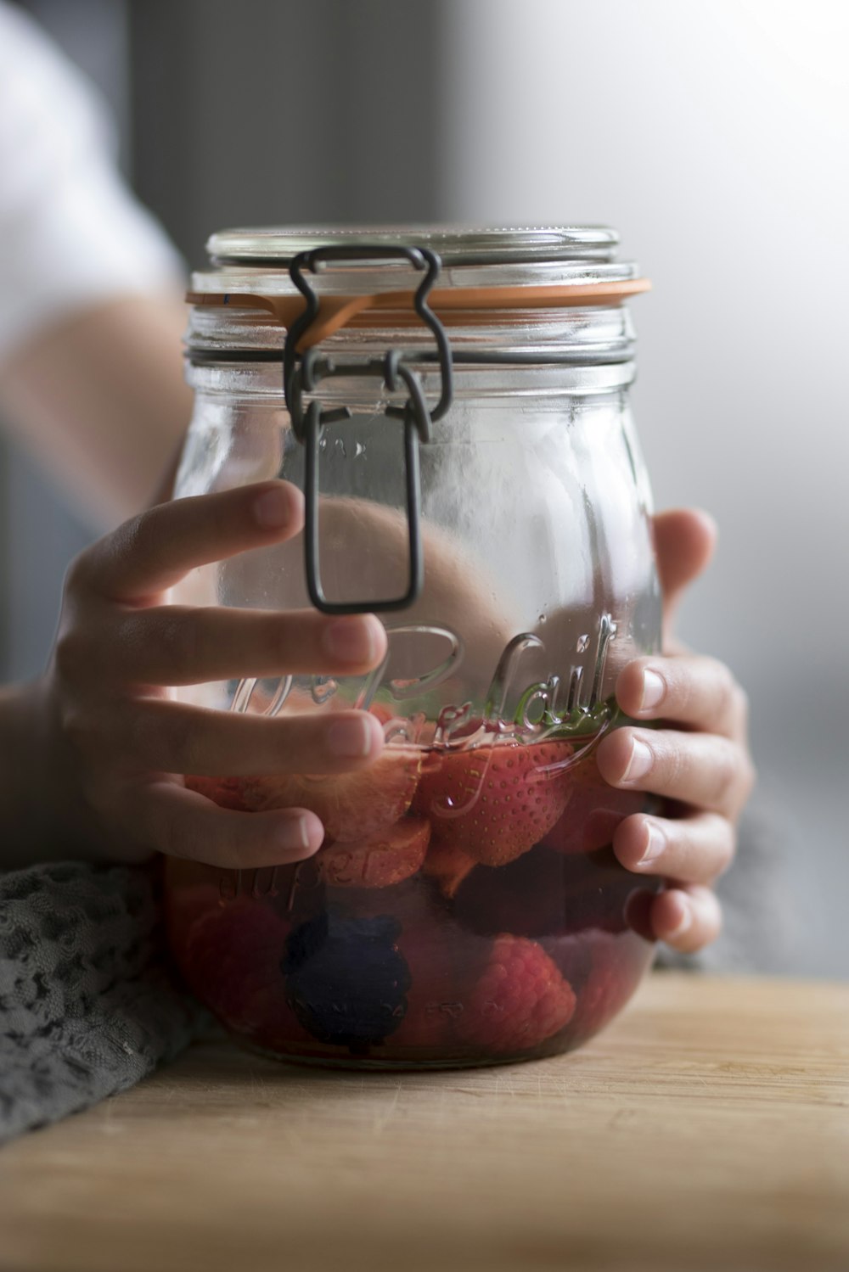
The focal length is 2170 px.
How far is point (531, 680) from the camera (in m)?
0.466
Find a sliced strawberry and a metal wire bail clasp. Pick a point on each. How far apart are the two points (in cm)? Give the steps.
Sliced strawberry: pixel (345, 795), depth ≈ 45.1 cm
Metal wire bail clasp: pixel (392, 379), depth ≈ 43.8 cm
Gap across the image ≈ 8.5 cm
Depth gap = 45.1 - 43.8 = 1.3 cm
Total distance = √(gap across the image² + depth gap²) = √(8.5² + 1.3²) = 8.6 cm
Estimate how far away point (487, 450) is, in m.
0.472
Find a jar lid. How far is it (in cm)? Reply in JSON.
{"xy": [420, 237], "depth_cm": 47.0}
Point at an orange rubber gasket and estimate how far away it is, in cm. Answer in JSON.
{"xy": [438, 302], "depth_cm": 44.7}
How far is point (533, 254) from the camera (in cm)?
46.5
